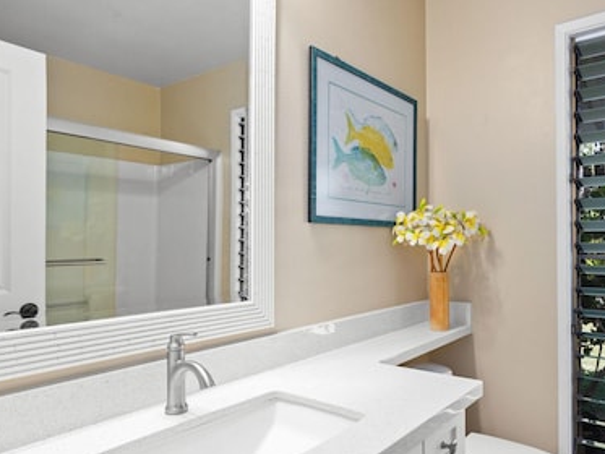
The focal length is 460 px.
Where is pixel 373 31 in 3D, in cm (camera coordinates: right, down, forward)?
(31, -79, 192)

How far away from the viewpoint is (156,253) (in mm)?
1164

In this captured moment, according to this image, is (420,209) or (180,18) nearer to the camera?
(180,18)

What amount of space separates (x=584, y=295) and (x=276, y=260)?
126 centimetres

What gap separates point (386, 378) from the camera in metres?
1.19

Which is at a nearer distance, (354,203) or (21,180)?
(21,180)

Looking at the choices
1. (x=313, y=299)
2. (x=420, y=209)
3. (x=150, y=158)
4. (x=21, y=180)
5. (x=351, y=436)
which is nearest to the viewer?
(x=351, y=436)

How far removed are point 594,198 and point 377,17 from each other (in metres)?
1.16

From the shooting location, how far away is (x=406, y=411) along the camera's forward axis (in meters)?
0.94

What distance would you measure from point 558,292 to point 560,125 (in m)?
0.68

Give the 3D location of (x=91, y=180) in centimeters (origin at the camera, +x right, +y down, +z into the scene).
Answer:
(-44, -9, 107)

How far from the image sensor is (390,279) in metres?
1.93

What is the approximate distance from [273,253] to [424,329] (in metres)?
0.86

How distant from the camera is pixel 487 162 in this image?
1979 mm

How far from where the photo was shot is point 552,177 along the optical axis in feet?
5.79

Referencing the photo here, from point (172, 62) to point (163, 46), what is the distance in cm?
4

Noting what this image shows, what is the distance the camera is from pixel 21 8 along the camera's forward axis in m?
1.01

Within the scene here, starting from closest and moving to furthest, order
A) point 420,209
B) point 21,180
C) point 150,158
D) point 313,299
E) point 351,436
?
point 351,436, point 21,180, point 150,158, point 313,299, point 420,209

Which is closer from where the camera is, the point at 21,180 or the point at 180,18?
the point at 21,180

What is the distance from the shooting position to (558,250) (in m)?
1.72

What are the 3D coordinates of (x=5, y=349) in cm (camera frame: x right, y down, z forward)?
(-54, 23, 92)

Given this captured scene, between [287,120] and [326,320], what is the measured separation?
0.68 meters

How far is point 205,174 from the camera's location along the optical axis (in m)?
1.27
